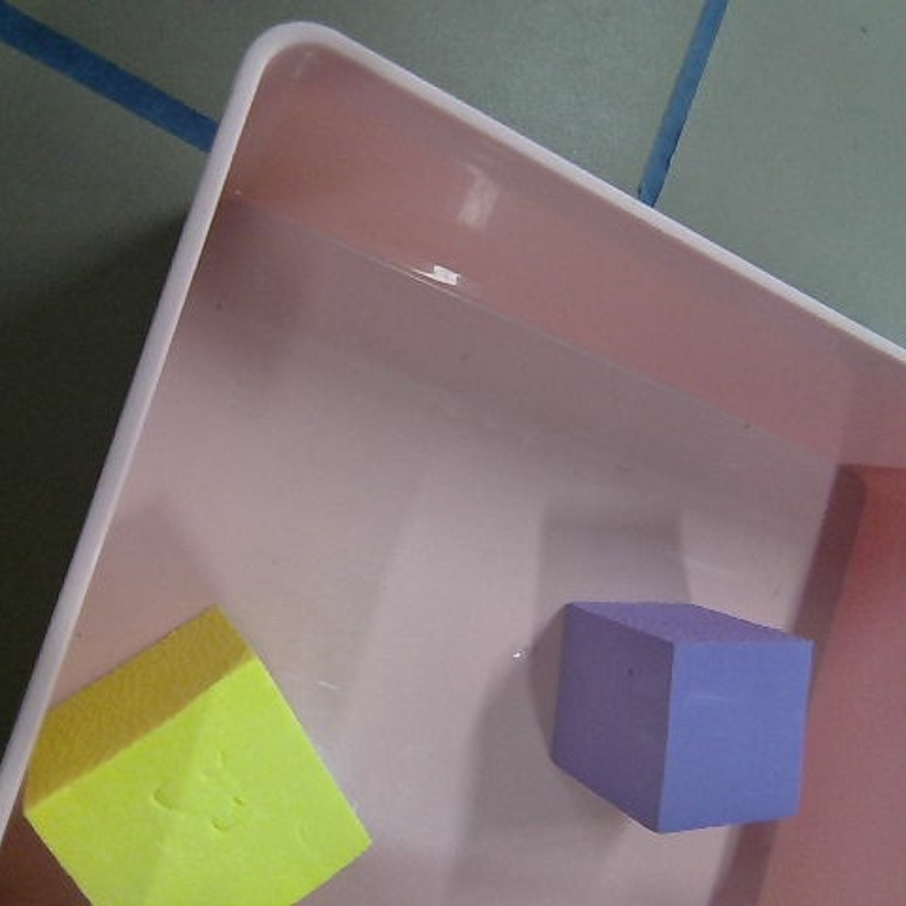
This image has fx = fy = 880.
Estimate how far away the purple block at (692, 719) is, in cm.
29.8
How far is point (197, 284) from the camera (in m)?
0.264
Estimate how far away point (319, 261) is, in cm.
28.0
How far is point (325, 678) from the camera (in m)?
0.287
